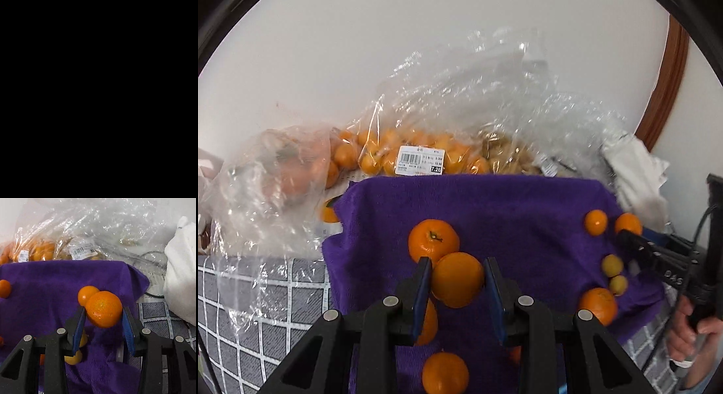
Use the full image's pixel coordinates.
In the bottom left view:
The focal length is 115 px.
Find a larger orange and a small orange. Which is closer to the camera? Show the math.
Larger orange: at (104, 309), depth ≈ 10.5 cm
Small orange: at (86, 296), depth ≈ 15.6 cm
Depths: 10.5 < 15.6
Answer: larger orange
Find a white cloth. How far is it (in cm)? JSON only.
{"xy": [194, 273], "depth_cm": 12.2}
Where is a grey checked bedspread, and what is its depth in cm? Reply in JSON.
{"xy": [166, 317], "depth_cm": 14.8}
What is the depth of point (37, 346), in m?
0.061
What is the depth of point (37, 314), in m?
0.166
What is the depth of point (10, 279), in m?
0.216
